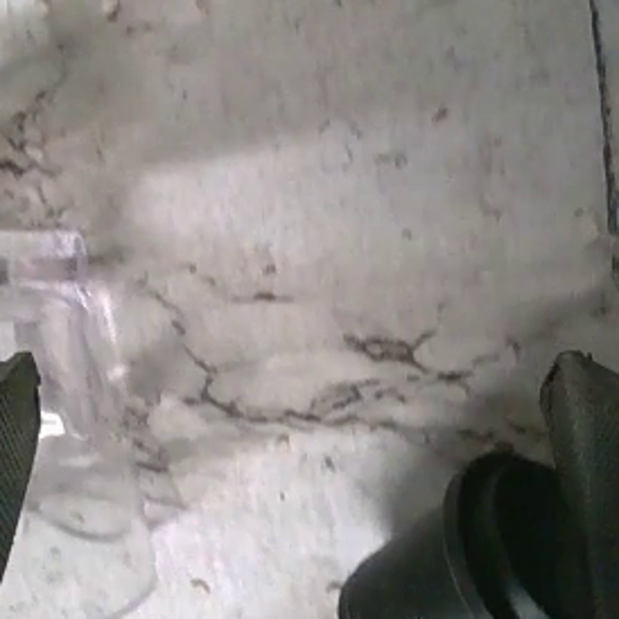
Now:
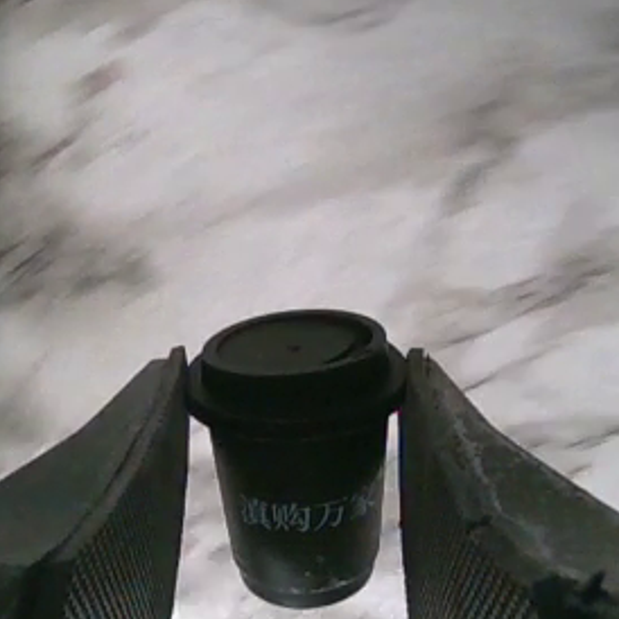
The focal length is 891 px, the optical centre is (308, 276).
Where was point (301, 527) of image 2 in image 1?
moved
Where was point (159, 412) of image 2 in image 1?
on the gripper
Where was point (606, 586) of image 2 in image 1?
on the gripper
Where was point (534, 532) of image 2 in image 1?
on the gripper
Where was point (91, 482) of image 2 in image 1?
on the gripper
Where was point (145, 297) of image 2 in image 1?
out of view
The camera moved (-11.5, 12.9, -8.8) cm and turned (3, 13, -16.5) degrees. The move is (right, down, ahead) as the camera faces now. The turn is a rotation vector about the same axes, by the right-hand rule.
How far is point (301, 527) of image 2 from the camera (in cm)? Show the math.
Same point in image 1: it moved, so can't triangulate
Estimated depth ≈ 13.8 cm
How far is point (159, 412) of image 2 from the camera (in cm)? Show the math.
Same point in image 1: it moves with the camera, so can't triangulate
Estimated depth ≈ 11.5 cm
